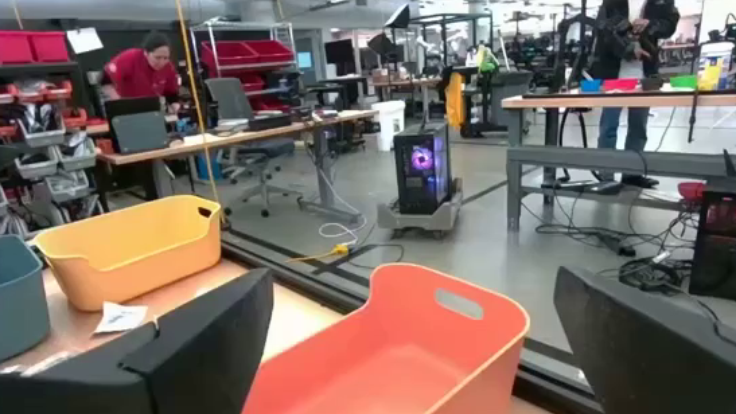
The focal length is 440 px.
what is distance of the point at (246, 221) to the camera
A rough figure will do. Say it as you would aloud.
three hundred twenty-one centimetres

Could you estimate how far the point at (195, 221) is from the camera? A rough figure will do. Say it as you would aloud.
sixty-five centimetres

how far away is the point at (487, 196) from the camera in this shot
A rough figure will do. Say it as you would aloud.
three hundred sixteen centimetres

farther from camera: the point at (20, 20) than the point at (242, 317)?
yes

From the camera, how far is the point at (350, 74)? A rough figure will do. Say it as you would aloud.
four hundred eighty-nine centimetres

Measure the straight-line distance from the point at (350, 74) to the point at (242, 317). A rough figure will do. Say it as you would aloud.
five hundred four centimetres

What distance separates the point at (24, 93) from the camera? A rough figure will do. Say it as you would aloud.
one hundred seventy-four centimetres

